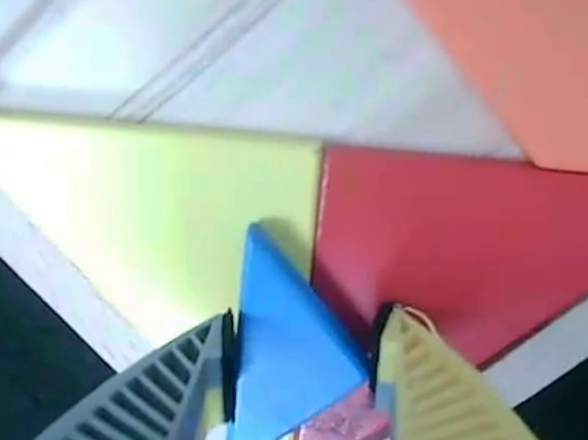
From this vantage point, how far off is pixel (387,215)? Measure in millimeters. Its depth is about 127 millimeters.
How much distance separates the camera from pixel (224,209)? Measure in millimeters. 129 millimeters.
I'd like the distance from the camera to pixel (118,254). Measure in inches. Roughly 5.2 inches from the viewpoint.
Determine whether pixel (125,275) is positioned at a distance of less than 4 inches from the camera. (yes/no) no
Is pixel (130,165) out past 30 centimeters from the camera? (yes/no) no
